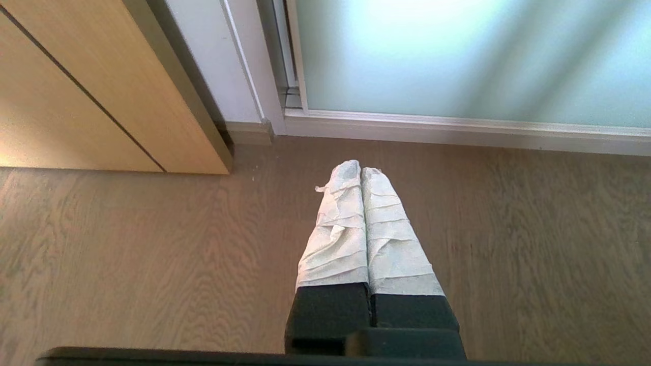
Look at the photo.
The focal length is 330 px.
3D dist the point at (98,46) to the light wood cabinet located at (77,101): 16.8 cm
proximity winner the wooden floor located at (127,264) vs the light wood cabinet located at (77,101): The light wood cabinet
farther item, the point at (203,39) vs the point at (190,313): The point at (190,313)
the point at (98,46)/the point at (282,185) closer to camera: The point at (98,46)
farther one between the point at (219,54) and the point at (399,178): The point at (399,178)
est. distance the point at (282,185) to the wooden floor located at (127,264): 38.6 cm
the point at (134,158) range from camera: 73.9 cm
